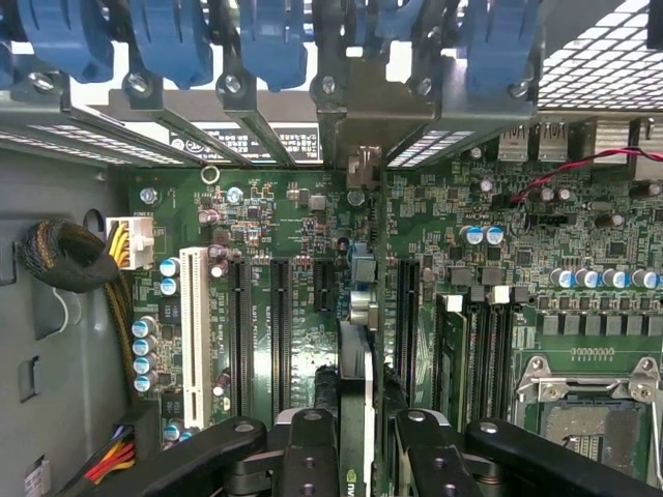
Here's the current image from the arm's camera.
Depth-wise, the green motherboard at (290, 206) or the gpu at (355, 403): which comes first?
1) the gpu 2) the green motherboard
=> 1)
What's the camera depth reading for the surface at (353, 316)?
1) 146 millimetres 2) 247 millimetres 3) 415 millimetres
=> 1)
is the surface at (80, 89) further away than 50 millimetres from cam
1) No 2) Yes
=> 2)
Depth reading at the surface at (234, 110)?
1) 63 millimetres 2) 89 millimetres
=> 2)
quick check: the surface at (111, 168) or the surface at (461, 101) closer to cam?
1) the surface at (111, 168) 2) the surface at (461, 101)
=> 2)
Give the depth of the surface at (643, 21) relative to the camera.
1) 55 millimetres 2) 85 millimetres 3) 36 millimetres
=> 2)
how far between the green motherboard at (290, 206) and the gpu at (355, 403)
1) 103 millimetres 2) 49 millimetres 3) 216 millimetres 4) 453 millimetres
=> 1)
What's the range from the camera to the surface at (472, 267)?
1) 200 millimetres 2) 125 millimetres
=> 1)
